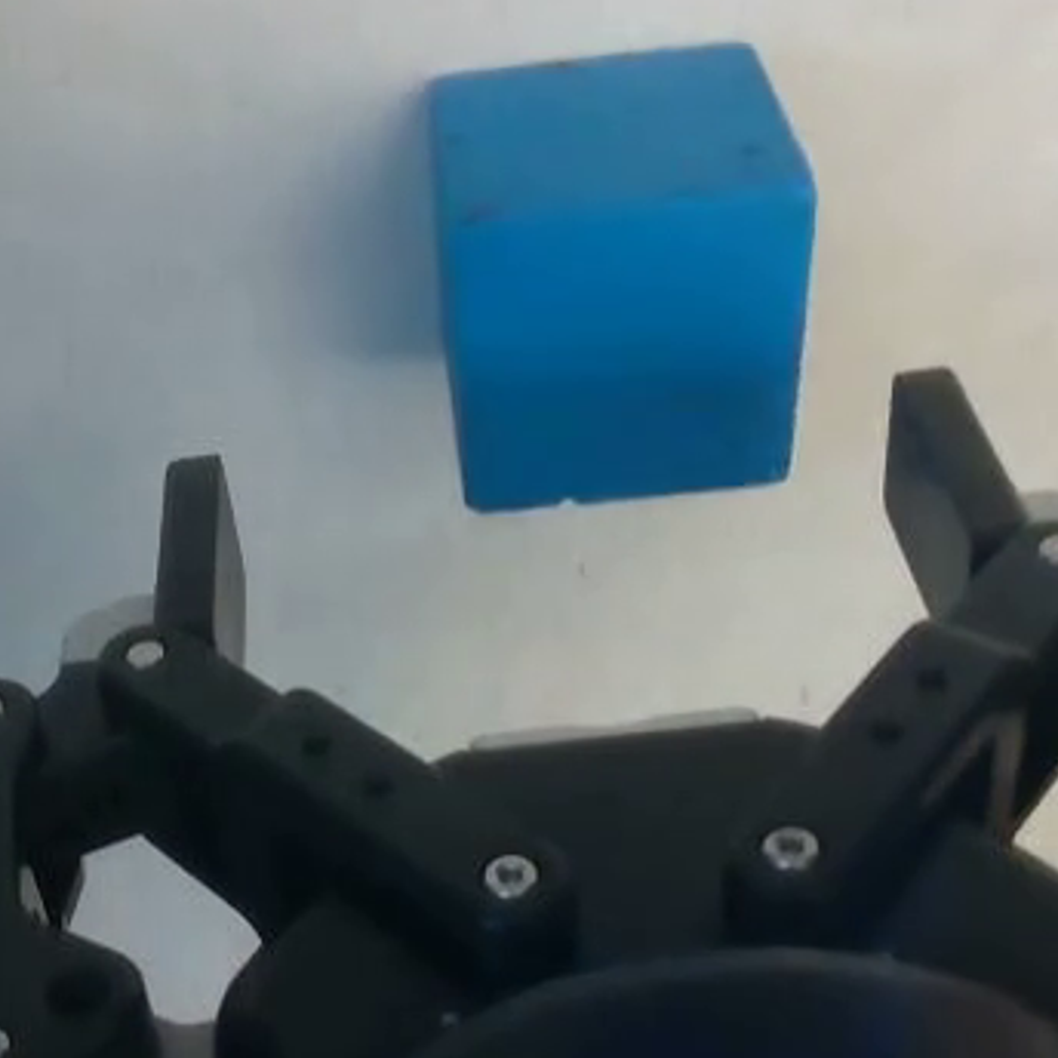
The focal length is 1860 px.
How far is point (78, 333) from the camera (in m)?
0.321
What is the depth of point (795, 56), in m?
0.292
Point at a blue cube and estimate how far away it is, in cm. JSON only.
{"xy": [622, 198], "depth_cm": 25.7}
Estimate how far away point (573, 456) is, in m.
0.281
